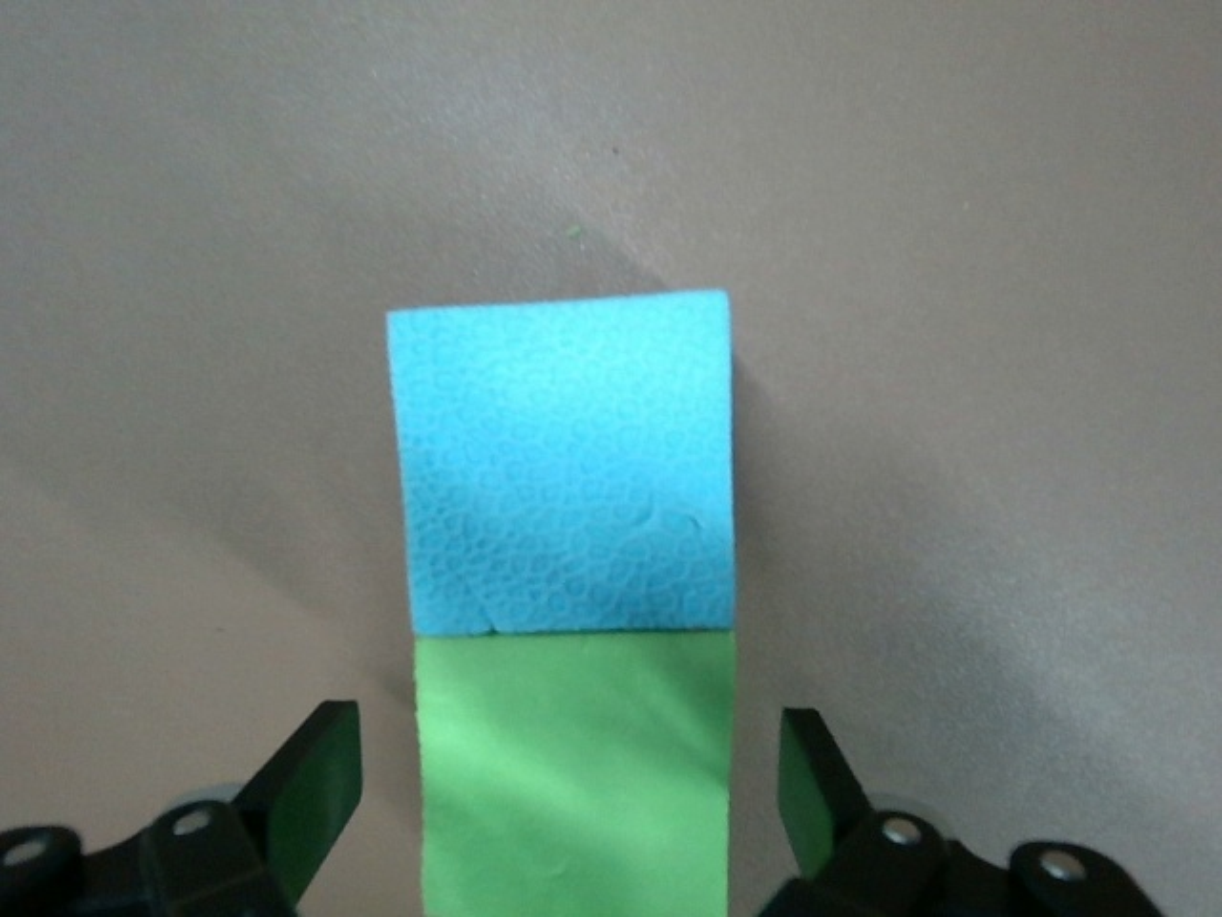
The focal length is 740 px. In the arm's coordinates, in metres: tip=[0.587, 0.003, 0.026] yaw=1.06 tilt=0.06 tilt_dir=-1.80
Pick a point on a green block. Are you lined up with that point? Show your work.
Green block: pixel (573, 776)
Where the gripper would land: (570, 746)
Error right in the image ≈ 0.003 m
Error up in the image ≈ 0.006 m (measured in the arm's xy plane; from this camera angle, the point appears below the landing spot)
Image right, in the arm's axes = (cos(yaw), sin(yaw)) = (cos(1.06), sin(1.06)) = (0.489, 0.872)
Image up, in the arm's axes = (-sin(yaw), cos(yaw)) = (-0.872, 0.489)
Move = error right × image right + error up × image up = 0.003 × (0.489, 0.872) + 0.006 × (-0.872, 0.489) = (-0.004, 0.006) m
New position = tip + move = (0.587, 0.003) + (-0.004, 0.006) = (0.583, 0.009) m
Length of the move = √((-0.004)² + 0.006²) = 0.007 m
Lined up (within 0.02 m)? 0.007 < 0.02, so yes
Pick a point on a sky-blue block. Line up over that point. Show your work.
Sky-blue block: pixel (562, 465)
Where the gripper would land: (570, 746)
Error right in the image ≈ 0.004 m
Error up in the image ≈ 0.065 m
Image right, in the arm's axes = (cos(yaw), sin(yaw)) = (cos(1.06), sin(1.06)) = (0.489, 0.872)
Image up, in the arm's axes = (-sin(yaw), cos(yaw)) = (-0.872, 0.489)
Move = error right × image right + error up × image up = 0.004 × (0.489, 0.872) + 0.065 × (-0.872, 0.489) = (-0.055, 0.035) m
New position = tip + move = (0.587, 0.003) + (-0.055, 0.035) = (0.532, 0.038) m
Length of the move = √((-0.055)² + 0.035²) = 0.065 m
Lined up before moving (within 0.02 m)? 0.065 ≥ 0.02, so no
